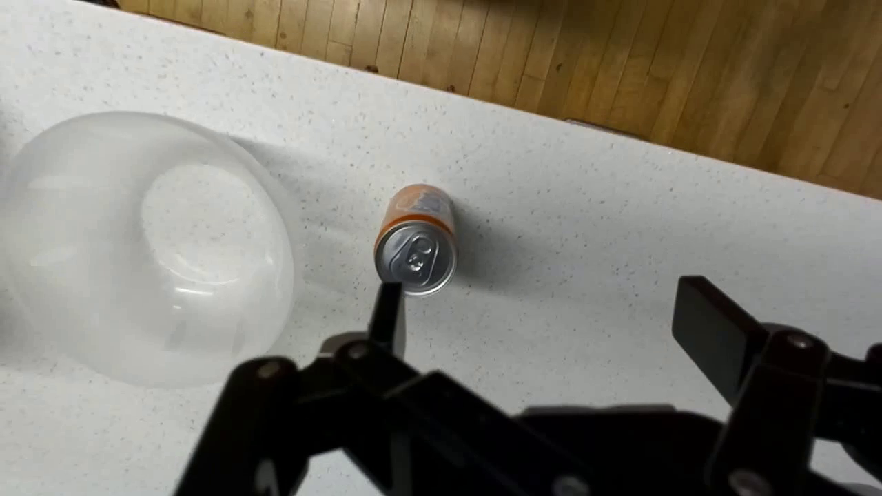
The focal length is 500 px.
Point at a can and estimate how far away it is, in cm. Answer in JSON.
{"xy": [415, 246], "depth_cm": 32.1}
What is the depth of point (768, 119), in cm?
125.4
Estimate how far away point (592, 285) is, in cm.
44.8
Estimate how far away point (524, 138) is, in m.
0.404
